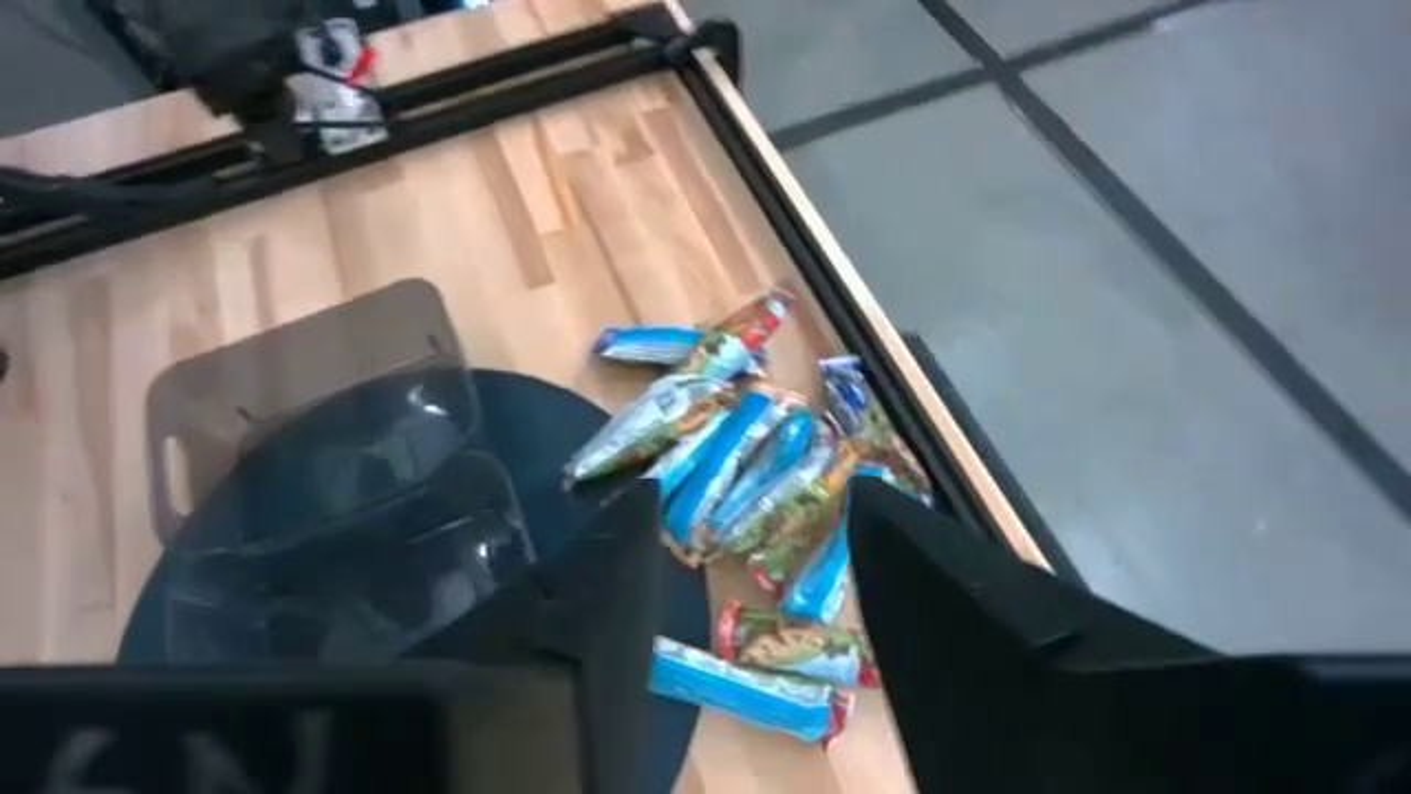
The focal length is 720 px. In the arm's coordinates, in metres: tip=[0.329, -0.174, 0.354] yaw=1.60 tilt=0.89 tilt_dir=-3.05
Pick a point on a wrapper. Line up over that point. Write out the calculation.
Wrapper: pixel (796, 706)
Going straight down, the gripper lands at: (770, 734)
Offset right in the picture ≈ 0.015 m
Offset up in the picture ≈ 0.013 m
Picture right, in the arm's axes = (cos(yaw), sin(yaw)) = (cos(1.60), sin(1.60)) = (-0.029, 1.000)
Picture up, in the arm's axes = (-sin(yaw), cos(yaw)) = (-1.000, -0.029)
Move = offset right · picture right + offset up · picture up = 0.015 · (-0.029, 1.000) + 0.013 · (-1.000, -0.029) = (-0.013, 0.015) m
Goal = tip + move = (0.329, -0.174) + (-0.013, 0.015) = (0.316, -0.159) m
Length of the move = √((-0.013)² + 0.015²) = 0.01985 m
Lined up before moving (within 0.02 m)? 0.01985 < 0.02, so yes
